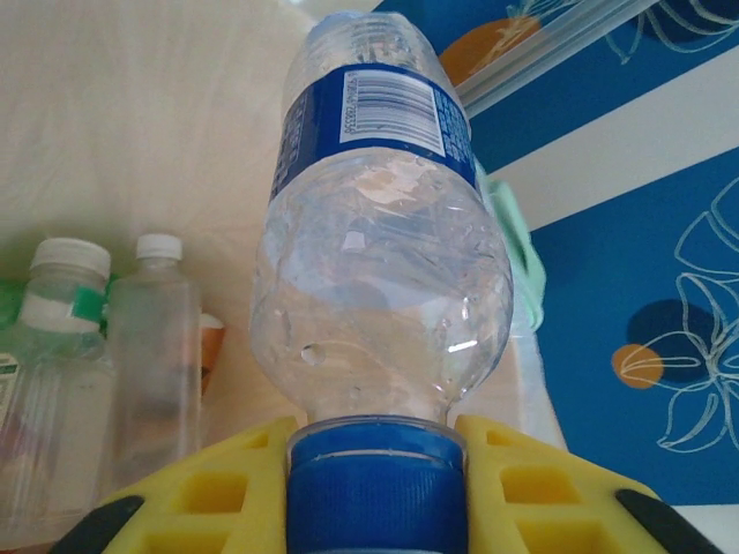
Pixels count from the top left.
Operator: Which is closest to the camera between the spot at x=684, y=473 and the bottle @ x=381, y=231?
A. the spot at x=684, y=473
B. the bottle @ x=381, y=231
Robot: B
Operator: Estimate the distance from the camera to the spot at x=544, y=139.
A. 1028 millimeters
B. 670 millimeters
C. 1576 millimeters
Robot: B
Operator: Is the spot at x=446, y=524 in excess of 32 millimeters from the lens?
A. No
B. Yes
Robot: B
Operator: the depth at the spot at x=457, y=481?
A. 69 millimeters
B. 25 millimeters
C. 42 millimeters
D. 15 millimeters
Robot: A
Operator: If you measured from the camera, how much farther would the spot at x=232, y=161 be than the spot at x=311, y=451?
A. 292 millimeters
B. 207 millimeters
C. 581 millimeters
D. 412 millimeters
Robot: B
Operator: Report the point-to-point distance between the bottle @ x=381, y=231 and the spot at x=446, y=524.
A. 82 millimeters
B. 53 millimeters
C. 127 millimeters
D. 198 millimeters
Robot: B
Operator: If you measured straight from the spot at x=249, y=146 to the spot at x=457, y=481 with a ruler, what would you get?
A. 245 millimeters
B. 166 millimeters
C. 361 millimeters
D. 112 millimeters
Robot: A
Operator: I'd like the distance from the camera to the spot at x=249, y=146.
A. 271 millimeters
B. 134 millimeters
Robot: A
